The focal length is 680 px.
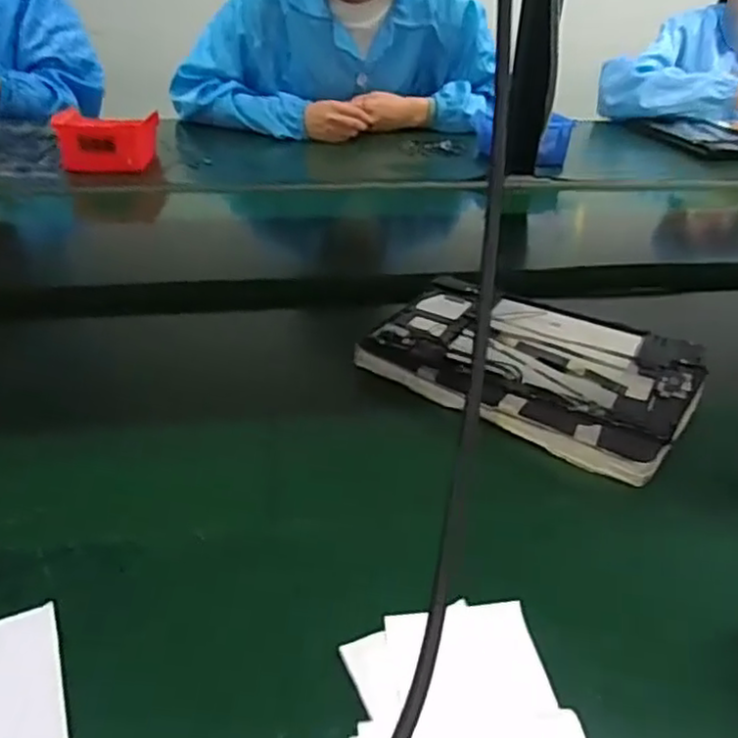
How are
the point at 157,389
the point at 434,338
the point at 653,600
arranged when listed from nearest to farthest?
1. the point at 653,600
2. the point at 434,338
3. the point at 157,389

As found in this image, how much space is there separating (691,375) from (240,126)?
895 millimetres

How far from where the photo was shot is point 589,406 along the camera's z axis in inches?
19.35

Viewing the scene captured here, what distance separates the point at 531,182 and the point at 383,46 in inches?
13.80

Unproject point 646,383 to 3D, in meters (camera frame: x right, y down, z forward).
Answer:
(0.210, 0.011, 0.519)

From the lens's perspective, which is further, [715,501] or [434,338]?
[434,338]

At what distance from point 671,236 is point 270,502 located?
143.0cm

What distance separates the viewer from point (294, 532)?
0.425 metres

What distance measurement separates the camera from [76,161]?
0.928 metres

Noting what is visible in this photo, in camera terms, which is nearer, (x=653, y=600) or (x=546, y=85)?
(x=653, y=600)

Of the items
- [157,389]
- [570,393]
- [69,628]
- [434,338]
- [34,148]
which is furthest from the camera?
[34,148]

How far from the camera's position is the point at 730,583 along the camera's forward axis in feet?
1.241

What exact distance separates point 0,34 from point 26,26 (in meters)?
0.047

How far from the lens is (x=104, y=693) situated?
12.13 inches

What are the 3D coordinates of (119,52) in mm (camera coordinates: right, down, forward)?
(-754, -958, 2071)

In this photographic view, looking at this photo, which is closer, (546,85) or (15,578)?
(15,578)

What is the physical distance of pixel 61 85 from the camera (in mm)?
1218

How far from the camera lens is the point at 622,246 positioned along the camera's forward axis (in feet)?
8.654

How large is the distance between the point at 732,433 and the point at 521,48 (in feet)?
2.019

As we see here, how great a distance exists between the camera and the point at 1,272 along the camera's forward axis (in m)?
1.416

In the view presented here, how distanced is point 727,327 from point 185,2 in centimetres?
188.8

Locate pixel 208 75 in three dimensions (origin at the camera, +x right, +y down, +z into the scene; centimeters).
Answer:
(-26.8, -49.2, 114.8)

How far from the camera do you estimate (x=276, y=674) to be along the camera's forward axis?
0.321 meters
